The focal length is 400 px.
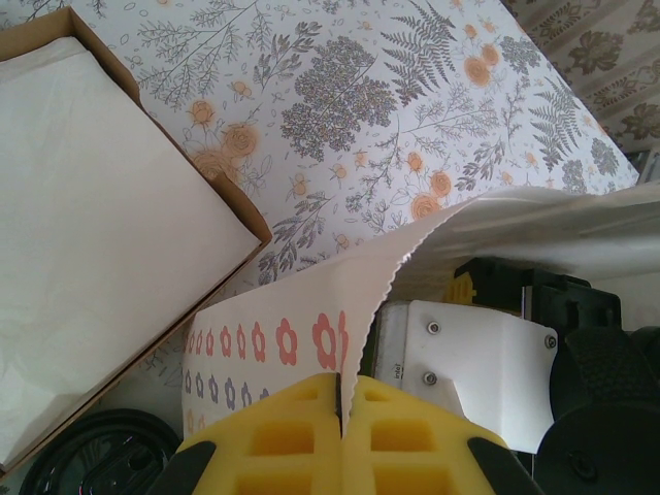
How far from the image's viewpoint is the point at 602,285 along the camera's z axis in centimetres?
19.9

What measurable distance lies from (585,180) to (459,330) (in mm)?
516

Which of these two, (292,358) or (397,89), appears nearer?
(292,358)

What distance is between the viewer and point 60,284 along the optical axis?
24.4 cm

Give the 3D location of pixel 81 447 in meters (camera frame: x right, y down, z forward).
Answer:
(-0.156, 0.123, 0.246)

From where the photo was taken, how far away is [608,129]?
2.177ft

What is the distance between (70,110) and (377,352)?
25.6cm

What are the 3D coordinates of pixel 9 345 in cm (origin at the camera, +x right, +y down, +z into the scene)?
(-18.5, 5.6, 22.8)

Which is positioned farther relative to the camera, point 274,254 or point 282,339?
point 274,254

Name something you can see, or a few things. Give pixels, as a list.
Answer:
- shallow cardboard box (169, 130)

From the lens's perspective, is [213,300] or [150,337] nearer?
[150,337]

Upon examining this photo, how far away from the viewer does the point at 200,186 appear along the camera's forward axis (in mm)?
291

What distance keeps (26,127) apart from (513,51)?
563 millimetres

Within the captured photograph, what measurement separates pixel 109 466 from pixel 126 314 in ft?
0.33

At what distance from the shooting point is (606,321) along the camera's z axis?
0.611 ft

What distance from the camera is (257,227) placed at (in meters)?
0.30

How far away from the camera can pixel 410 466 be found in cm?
5.9

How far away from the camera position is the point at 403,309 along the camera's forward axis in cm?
16.1
